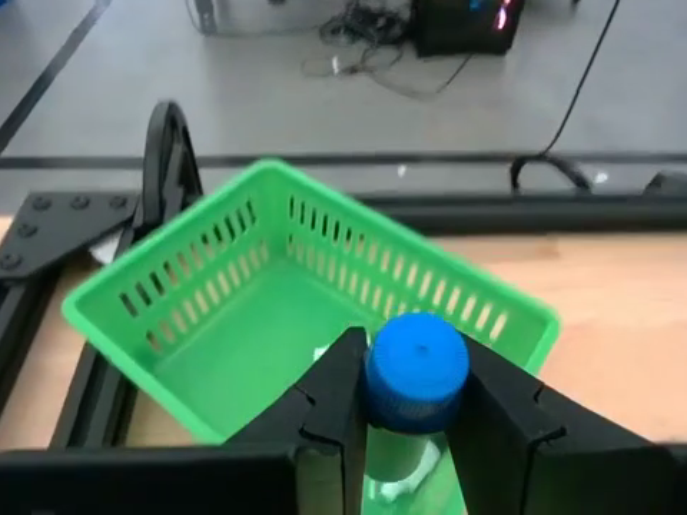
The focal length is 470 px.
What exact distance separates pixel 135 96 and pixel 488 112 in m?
1.400

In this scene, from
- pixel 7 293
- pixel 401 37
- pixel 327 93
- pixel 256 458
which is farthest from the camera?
pixel 401 37

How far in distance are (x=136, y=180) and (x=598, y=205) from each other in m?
1.510

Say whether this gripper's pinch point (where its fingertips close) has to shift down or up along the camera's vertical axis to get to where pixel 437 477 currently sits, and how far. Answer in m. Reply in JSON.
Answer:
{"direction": "down", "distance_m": 0.051}

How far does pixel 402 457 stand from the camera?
91 mm

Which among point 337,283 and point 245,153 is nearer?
point 337,283

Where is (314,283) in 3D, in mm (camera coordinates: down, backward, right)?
(14, -245, -15)

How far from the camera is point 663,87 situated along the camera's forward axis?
78.65 inches

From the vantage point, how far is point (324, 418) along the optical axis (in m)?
0.064

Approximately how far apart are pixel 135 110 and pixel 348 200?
1.832m

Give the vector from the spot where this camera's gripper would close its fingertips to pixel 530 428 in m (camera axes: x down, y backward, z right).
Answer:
(0.002, 0.049, 0.012)

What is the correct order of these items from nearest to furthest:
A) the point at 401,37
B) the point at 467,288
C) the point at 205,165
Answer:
the point at 467,288 < the point at 205,165 < the point at 401,37

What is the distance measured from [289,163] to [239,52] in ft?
2.704

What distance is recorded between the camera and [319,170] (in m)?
1.569

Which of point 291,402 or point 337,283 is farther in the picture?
point 337,283

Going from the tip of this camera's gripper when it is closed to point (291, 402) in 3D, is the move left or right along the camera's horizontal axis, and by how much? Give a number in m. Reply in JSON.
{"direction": "left", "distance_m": 0.021}

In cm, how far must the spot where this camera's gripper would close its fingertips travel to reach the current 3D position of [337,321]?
12.5

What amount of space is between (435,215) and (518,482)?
211 millimetres

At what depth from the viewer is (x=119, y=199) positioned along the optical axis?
0.257 metres

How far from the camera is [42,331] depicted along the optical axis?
0.752 ft

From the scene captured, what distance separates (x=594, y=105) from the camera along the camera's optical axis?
189.6cm

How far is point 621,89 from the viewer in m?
1.979

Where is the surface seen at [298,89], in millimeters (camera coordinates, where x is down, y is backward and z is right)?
(-687, -1905, -184)

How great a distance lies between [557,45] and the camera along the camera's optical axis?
223.6 cm

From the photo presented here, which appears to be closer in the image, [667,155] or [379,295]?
[379,295]

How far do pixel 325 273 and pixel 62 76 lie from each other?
216.7cm

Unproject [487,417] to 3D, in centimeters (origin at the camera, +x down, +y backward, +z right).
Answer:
(2.5, -7.1, 2.2)
